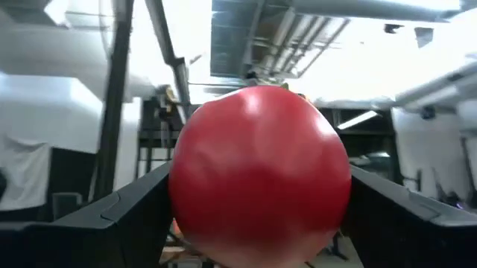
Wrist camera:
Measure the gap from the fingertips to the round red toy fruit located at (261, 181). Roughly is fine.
4 centimetres.
